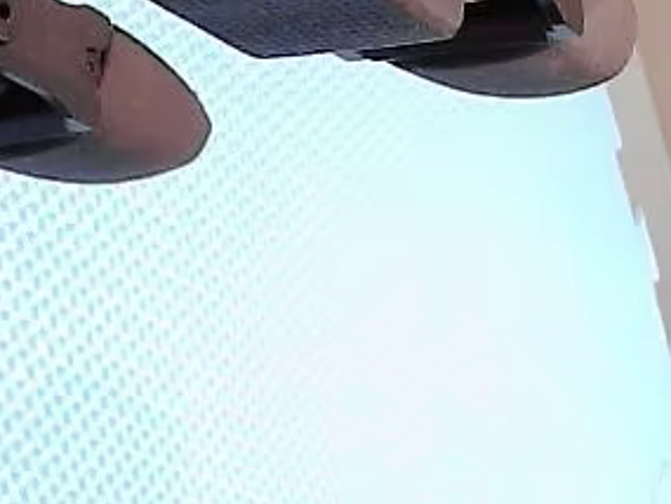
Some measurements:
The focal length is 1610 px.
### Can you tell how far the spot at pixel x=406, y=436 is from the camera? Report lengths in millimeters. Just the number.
397

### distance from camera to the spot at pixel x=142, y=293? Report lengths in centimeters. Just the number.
31.1

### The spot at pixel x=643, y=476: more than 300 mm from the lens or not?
yes

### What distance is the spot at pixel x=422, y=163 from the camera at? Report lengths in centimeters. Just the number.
43.0

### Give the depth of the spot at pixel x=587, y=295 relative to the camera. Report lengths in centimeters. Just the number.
52.5

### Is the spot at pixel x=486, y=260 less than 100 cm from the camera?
yes

